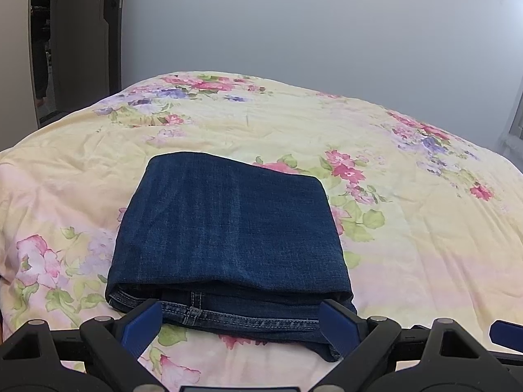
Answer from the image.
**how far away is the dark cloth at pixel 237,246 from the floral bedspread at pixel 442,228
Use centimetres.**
40.9

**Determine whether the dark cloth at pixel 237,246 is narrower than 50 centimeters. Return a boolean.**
True

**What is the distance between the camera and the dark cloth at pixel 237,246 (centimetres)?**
31.9

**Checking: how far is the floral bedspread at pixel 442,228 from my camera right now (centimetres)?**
47.7

